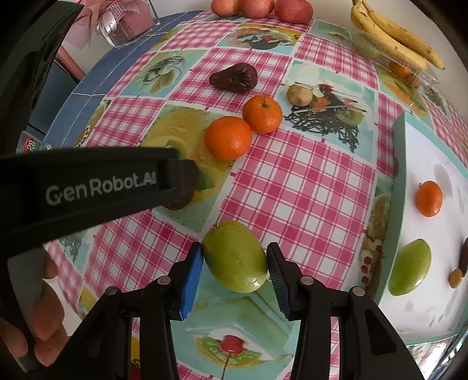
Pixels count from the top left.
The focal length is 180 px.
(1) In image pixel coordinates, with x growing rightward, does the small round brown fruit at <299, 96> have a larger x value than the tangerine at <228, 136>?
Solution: yes
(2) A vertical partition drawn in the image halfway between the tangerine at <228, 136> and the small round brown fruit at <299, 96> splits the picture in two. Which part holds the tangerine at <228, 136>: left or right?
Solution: left
